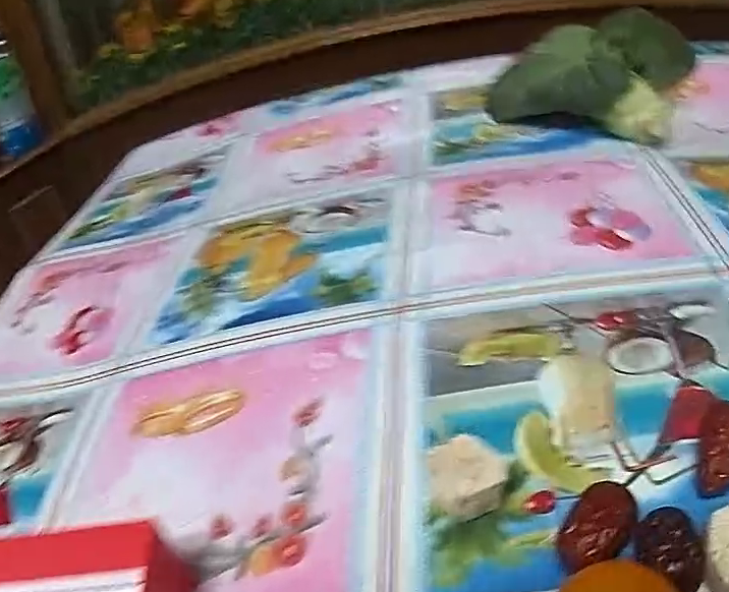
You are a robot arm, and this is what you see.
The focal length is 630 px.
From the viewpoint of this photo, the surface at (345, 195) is 397 mm away.
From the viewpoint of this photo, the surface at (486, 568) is 158 mm away.
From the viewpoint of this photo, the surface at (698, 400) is 187 mm away.
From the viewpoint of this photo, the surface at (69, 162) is 1337 mm away.
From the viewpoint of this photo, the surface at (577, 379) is 209 mm away.
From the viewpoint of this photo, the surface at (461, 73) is 517 mm away.
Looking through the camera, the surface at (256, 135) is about 531 mm away.
